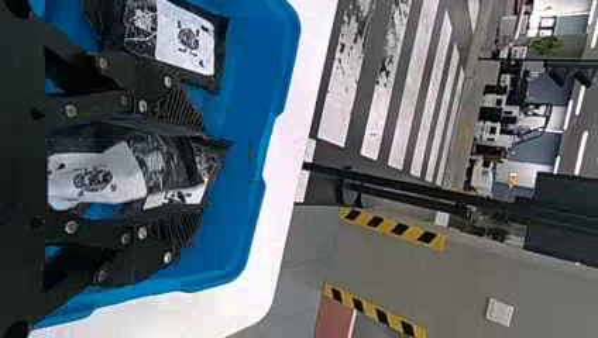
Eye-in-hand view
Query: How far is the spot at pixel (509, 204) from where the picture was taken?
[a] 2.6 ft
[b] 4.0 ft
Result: [b]
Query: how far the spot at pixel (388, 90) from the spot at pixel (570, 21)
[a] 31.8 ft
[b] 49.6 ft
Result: [a]
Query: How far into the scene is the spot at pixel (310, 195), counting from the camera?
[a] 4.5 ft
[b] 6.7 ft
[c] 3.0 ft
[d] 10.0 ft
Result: [b]
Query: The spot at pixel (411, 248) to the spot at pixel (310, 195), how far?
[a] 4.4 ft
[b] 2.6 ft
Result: [b]
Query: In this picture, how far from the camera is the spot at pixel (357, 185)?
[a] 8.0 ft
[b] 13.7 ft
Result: [a]
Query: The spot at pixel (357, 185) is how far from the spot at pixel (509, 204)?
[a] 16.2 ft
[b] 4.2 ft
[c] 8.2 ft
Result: [b]
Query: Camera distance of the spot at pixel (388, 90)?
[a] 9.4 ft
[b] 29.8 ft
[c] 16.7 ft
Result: [a]
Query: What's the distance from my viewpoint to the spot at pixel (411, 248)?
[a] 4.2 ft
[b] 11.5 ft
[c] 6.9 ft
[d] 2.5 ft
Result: [c]
